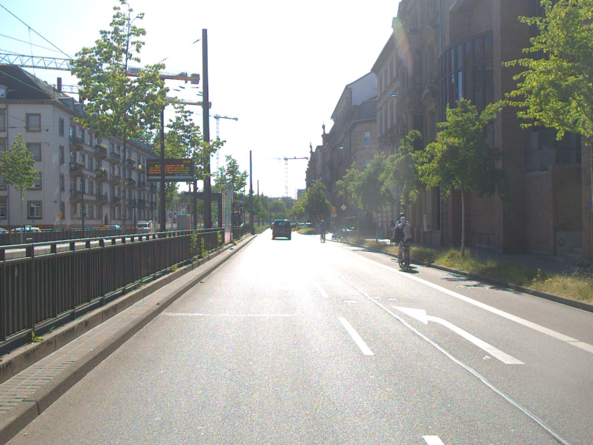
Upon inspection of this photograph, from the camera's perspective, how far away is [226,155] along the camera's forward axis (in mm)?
45737

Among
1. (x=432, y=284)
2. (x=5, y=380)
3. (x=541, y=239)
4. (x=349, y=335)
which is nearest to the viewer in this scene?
(x=5, y=380)

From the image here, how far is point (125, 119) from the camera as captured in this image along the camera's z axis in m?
13.5

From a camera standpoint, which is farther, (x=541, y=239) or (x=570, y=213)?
(x=541, y=239)

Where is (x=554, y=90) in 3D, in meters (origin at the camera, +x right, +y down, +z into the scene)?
(5.62, -2.73, 14.02)

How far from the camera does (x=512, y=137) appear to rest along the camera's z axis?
28.5 m

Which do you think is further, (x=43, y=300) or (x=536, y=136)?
(x=536, y=136)

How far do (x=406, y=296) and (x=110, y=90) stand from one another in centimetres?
757

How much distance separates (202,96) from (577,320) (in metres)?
21.1

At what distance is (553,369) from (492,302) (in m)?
6.00

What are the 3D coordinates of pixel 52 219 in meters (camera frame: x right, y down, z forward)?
(-28.04, -0.32, 72.30)

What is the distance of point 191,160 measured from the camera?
22.2 metres

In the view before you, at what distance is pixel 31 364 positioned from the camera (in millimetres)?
6039

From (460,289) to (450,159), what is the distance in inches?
353

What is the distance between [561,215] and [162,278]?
15.7 meters

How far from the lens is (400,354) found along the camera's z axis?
305 inches

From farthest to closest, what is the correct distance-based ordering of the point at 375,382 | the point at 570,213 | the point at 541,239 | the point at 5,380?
1. the point at 541,239
2. the point at 570,213
3. the point at 375,382
4. the point at 5,380

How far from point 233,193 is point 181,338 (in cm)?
3461

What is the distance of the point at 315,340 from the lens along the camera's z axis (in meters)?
8.60

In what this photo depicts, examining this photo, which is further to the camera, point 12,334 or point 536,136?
point 536,136

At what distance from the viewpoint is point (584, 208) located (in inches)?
826

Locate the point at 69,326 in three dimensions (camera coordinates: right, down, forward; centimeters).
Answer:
(-267, 117, 741)

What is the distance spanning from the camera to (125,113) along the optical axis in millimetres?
13604
